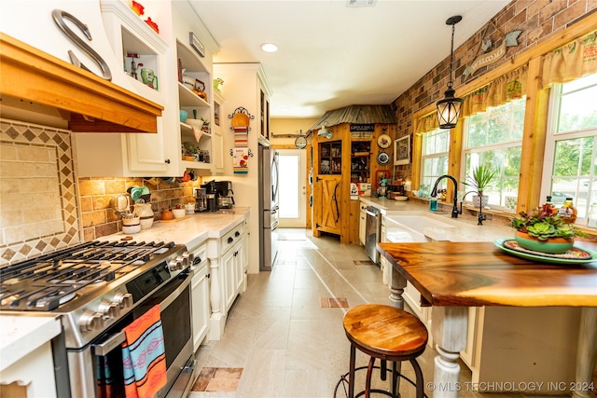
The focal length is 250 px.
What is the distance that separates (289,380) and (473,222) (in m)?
2.03

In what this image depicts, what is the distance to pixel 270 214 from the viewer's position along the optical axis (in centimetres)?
345

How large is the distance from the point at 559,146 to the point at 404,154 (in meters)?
2.61

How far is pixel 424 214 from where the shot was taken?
9.64 feet

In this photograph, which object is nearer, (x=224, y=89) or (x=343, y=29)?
(x=343, y=29)

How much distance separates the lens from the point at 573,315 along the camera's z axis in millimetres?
1409

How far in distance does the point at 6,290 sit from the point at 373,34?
3.16m

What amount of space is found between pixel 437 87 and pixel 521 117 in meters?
1.40

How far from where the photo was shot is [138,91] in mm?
1359

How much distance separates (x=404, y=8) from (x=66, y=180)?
9.18 ft

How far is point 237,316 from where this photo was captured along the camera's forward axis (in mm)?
2389

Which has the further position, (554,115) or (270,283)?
(270,283)

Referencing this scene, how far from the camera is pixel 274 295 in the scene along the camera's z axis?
281 centimetres

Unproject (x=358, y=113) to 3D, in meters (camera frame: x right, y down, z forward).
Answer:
(1.18, -1.68, 4.94)

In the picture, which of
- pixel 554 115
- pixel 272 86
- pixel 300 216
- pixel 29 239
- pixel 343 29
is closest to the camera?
pixel 29 239

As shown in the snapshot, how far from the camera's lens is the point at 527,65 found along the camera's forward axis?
1966mm

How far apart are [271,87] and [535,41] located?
126 inches

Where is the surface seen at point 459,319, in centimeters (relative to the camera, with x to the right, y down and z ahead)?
(56, 42, 88)

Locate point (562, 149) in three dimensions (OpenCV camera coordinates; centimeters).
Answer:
(190, -35, 181)

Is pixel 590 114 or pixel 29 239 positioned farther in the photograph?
pixel 590 114

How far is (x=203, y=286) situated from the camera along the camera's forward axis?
185 centimetres

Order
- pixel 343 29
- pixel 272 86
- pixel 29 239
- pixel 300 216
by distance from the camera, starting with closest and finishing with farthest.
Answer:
1. pixel 29 239
2. pixel 343 29
3. pixel 272 86
4. pixel 300 216

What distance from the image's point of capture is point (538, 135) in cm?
191
